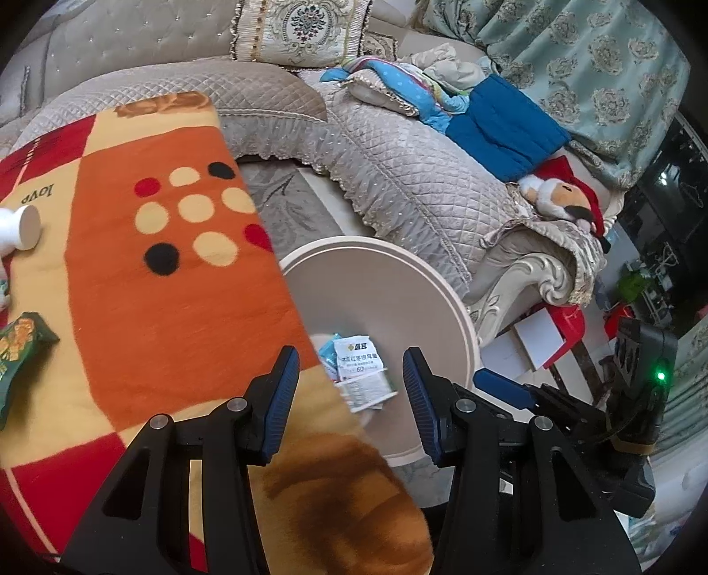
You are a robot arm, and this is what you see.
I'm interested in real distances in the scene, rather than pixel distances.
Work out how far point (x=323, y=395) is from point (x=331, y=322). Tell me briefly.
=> Estimated: 31 centimeters.
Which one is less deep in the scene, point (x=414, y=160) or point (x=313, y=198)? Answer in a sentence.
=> Point (x=414, y=160) is closer.
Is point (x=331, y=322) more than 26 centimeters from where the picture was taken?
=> Yep
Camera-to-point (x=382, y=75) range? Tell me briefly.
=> Approximately 75 centimeters.
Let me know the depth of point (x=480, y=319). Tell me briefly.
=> Roughly 65 centimeters.
